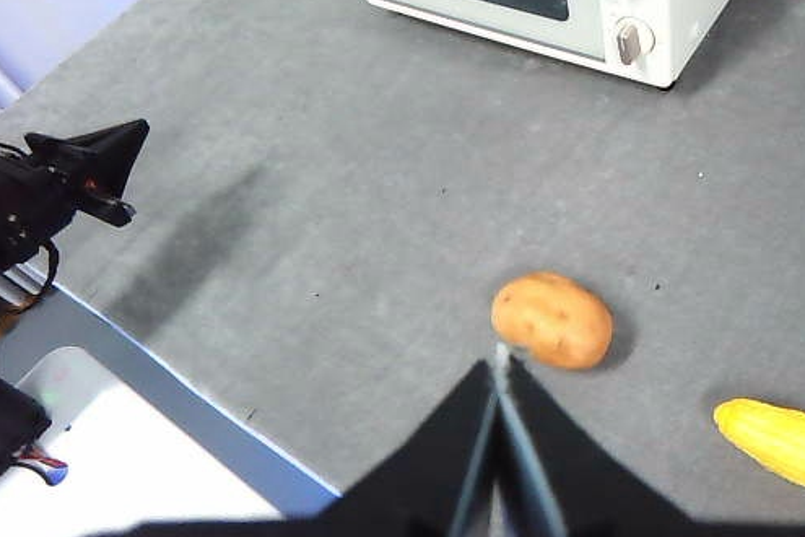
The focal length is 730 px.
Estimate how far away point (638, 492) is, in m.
0.086
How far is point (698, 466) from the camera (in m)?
0.485
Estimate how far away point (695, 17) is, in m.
0.627
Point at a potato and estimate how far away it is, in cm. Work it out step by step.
Pixel: (543, 311)
Opposite edges: (501, 288), (605, 349)
Size in pixels = √((605 − 501)² + (349 − 288)²) = 121 px
Actual size ≈ 8.6 cm
Distance from the camera = focal length × actual size / size in pixels = 730 × 8.6 / 121 = 51.9 cm
